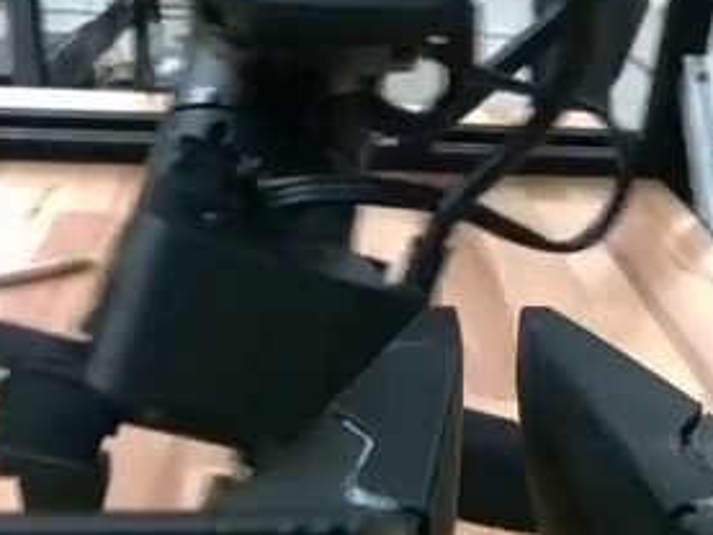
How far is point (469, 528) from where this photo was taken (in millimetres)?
360

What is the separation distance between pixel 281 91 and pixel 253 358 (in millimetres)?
62

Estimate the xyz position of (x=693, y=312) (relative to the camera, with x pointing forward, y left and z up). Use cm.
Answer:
(52.0, -21.6, -2.9)

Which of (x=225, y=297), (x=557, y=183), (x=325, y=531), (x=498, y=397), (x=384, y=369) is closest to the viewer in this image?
(x=325, y=531)

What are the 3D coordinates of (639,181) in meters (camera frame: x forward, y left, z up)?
(0.711, -0.249, 0.076)

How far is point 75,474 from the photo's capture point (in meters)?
0.193

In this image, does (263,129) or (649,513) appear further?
(263,129)

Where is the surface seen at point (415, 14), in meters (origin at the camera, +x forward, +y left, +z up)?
(0.154, -0.011, 0.048)

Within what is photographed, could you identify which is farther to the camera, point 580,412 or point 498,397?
point 498,397

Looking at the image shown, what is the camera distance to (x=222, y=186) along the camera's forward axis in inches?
7.47

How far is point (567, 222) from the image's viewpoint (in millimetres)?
634

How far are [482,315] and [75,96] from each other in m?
0.486

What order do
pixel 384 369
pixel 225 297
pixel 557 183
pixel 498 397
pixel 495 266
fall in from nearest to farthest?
pixel 384 369
pixel 225 297
pixel 498 397
pixel 495 266
pixel 557 183

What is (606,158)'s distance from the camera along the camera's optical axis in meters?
0.715

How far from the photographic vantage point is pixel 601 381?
0.080 meters

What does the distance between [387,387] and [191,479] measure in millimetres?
319

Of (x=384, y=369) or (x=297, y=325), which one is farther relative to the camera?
(x=297, y=325)

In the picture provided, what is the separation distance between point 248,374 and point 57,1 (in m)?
1.837

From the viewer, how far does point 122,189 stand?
648mm

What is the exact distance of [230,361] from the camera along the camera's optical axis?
0.612 feet

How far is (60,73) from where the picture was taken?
1.807m
